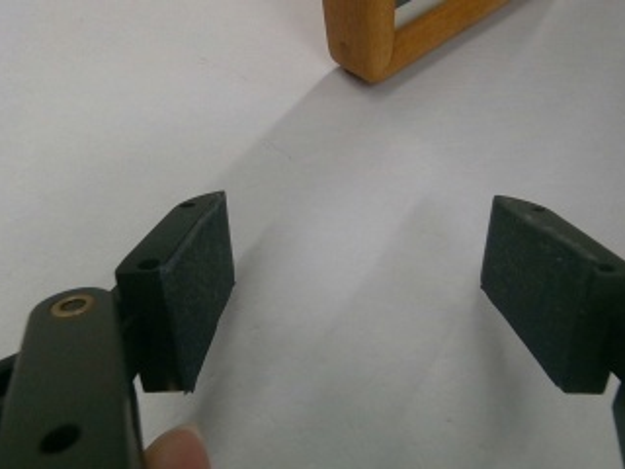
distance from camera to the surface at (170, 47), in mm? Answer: approximately 155 millimeters
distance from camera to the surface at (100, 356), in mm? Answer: approximately 53 millimeters
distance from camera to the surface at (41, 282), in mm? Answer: approximately 114 millimeters
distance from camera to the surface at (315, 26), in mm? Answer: approximately 160 millimeters
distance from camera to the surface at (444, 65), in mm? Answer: approximately 152 millimeters
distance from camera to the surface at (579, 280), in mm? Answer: approximately 67 millimeters
